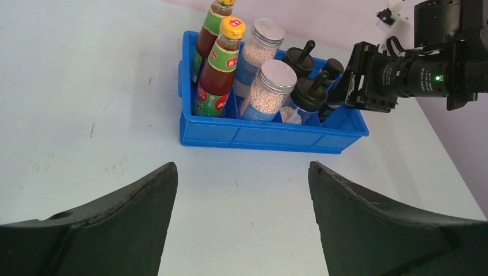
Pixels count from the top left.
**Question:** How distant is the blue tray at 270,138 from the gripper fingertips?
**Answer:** It's 11.3 inches.

